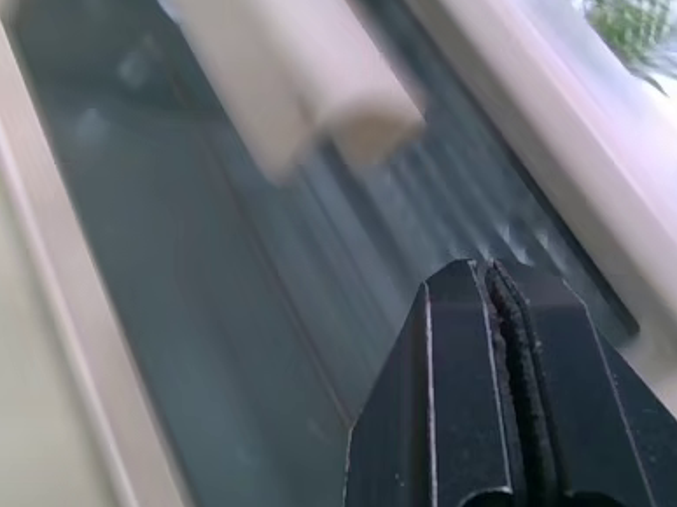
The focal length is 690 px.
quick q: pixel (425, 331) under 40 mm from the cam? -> No
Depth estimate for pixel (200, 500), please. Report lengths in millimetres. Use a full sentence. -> Looking through the camera, pixel (200, 500) is about 202 mm away.
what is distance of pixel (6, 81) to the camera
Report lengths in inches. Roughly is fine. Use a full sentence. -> In camera coordinates, pixel (6, 81) has a depth of 10 in.
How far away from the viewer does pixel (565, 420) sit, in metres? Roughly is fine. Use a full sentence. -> Looking through the camera, pixel (565, 420) is about 0.06 m away.
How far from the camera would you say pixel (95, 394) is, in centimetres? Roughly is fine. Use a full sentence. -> From the lens, pixel (95, 394) is about 21 cm away.
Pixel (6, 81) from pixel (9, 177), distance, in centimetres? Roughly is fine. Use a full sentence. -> distance from pixel (6, 81) to pixel (9, 177) is roughly 4 cm
